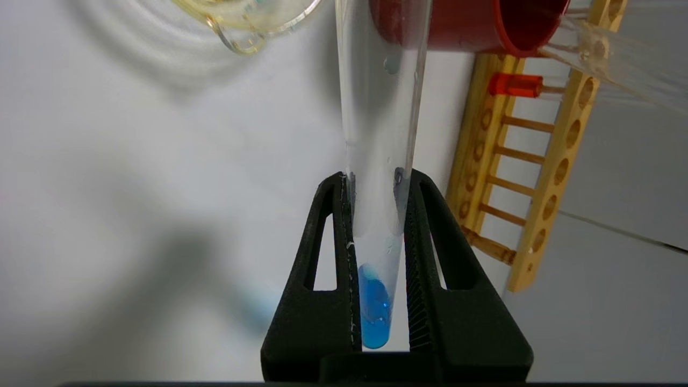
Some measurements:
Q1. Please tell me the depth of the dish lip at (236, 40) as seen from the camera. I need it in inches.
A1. Roughly 6.7 inches.

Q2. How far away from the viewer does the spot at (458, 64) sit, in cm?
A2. Roughly 28.7 centimeters.

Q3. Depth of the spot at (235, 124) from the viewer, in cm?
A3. Roughly 18.3 centimeters.

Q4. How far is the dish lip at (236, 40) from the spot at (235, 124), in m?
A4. Roughly 0.041 meters.

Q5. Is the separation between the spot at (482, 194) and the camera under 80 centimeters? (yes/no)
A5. Yes.

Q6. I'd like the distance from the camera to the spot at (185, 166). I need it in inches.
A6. Roughly 6.8 inches.

